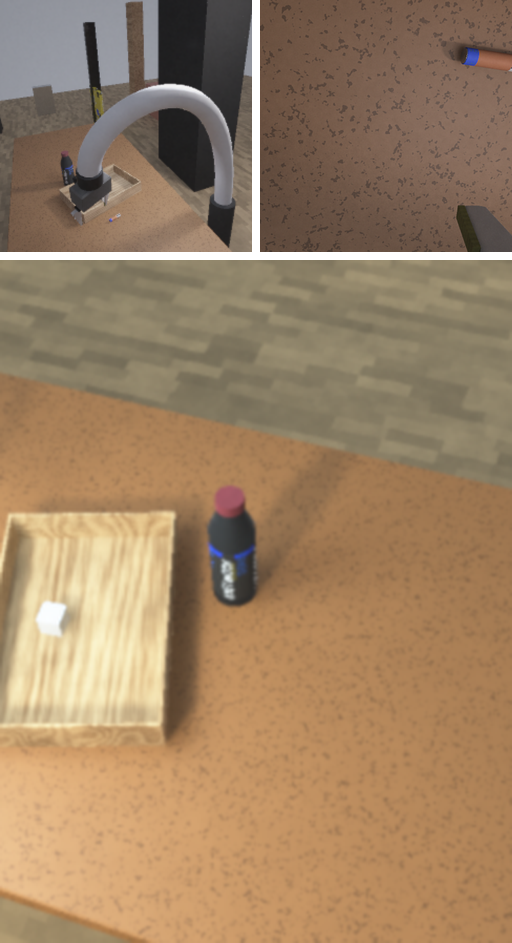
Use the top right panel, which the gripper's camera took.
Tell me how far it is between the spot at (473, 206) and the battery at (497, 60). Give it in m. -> Best guess: 0.13 m.
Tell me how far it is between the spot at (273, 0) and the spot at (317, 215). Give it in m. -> Best guess: 0.14 m.
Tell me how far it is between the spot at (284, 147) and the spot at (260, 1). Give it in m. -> Best guess: 0.09 m.
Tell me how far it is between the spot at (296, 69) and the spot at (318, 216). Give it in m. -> Best guess: 0.10 m.
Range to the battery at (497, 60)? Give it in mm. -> The battery at (497, 60) sits about 205 mm away.
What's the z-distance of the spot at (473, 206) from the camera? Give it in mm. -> The camera is 97 mm from the spot at (473, 206).
